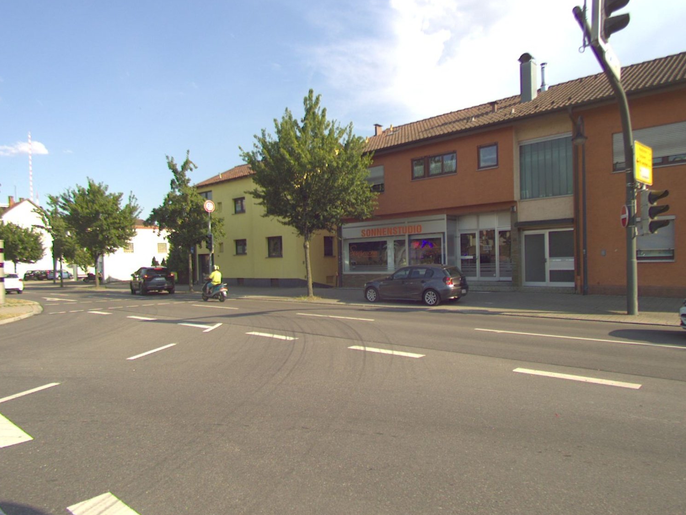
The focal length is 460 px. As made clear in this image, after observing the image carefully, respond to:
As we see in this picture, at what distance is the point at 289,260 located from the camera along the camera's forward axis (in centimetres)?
2767

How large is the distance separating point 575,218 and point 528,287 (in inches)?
126

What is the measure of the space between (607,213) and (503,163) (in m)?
4.30

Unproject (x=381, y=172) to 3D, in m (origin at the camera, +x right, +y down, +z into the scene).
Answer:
(1.92, -4.12, 23.06)

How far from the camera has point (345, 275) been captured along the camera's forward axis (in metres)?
25.0

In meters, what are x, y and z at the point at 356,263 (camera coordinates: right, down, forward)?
(0.70, 0.29, 24.88)

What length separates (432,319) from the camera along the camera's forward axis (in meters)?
13.4

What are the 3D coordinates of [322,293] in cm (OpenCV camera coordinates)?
(-107, 183, 2384)

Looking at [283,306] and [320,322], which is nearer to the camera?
[320,322]

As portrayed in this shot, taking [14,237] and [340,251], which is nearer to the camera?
[340,251]

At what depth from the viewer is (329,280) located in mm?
29788

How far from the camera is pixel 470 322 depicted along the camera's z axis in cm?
1242

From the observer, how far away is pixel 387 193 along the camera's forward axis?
2280 centimetres

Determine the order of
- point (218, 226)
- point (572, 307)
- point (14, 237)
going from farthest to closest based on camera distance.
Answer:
point (14, 237) > point (218, 226) > point (572, 307)

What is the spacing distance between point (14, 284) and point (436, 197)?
26.9m

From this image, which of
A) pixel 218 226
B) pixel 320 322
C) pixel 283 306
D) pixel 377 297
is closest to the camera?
pixel 320 322

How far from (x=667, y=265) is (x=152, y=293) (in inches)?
943

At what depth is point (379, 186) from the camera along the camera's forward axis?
914 inches

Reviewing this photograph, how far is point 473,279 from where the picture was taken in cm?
2108

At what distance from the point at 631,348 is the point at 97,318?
48.4ft

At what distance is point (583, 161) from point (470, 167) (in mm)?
4425

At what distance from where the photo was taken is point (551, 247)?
18366mm

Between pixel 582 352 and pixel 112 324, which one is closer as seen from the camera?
pixel 582 352
